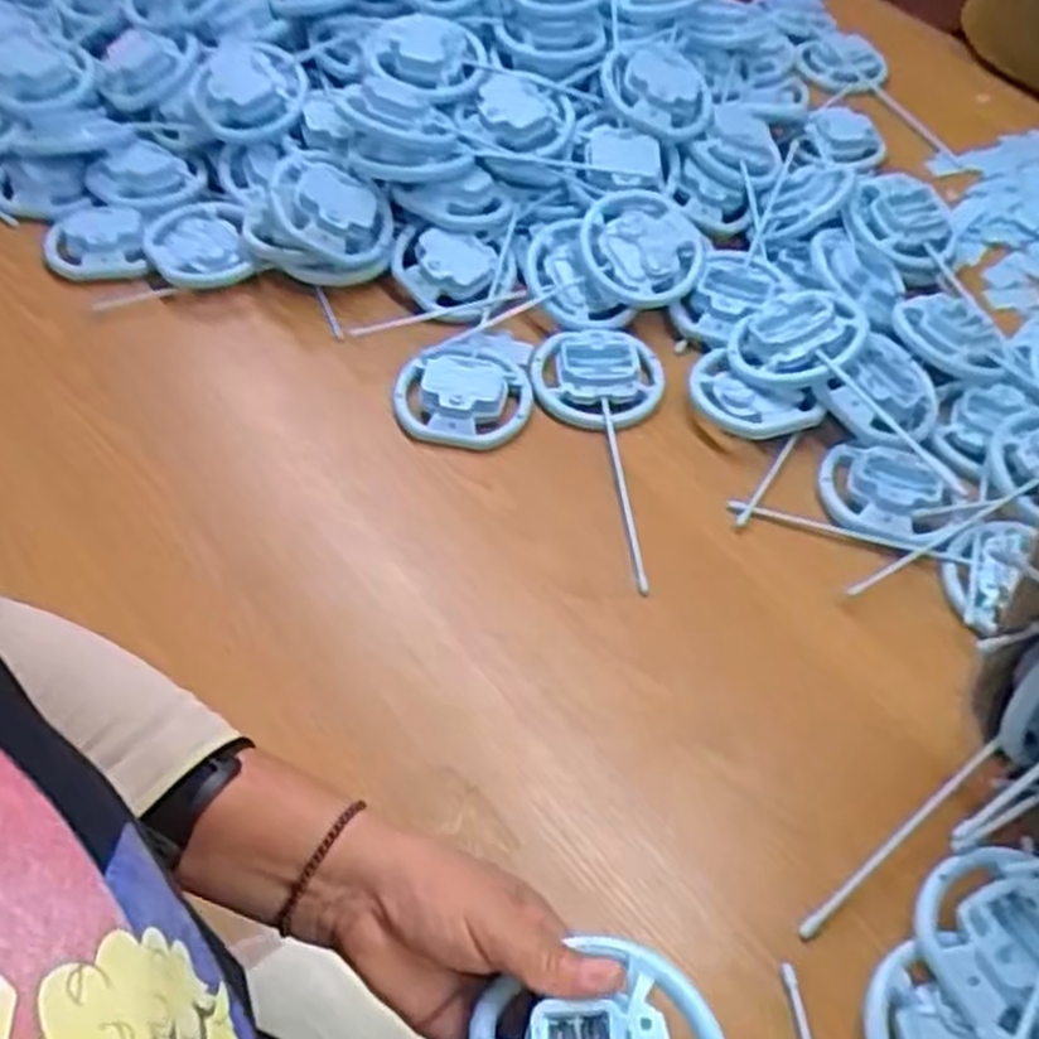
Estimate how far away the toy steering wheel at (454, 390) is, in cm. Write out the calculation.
Endpoints: (392, 396), (534, 397)
Actual size ≈ 11.6 cm
Size in the image = sqrt((534 - 392)^2 + (397 - 396)^2) = 142 px
Focal length ≈ 1010 px
Depth = focal length * actual size / size in the image = 1010 * 11.6 / 142 = 82.5 cm
